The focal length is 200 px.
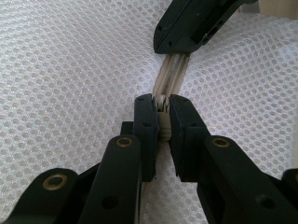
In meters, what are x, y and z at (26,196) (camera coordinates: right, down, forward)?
(-0.031, 0.021, 0.050)

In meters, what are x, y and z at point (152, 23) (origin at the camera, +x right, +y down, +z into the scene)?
(0.002, -0.057, 0.131)

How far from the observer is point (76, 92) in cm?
11.6

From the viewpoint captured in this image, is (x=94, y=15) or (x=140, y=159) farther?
(x=94, y=15)

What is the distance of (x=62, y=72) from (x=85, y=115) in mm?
30

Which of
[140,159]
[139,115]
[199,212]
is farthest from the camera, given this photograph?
[199,212]

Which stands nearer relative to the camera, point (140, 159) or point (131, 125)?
point (140, 159)

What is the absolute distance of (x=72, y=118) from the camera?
0.11 m

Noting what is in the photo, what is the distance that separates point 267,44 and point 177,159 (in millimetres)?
106

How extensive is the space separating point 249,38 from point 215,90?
0.04 m

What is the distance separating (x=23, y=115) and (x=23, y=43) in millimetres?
45

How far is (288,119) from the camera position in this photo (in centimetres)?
12.2

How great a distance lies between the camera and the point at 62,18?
4.99 inches

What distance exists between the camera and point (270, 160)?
110 millimetres

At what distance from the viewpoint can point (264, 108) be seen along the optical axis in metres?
0.12

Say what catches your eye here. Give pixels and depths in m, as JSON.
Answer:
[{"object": "beige zipper", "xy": [171, 76], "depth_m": 0.120}]

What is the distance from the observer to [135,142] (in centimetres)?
6.7

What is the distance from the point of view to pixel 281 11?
14.4 centimetres
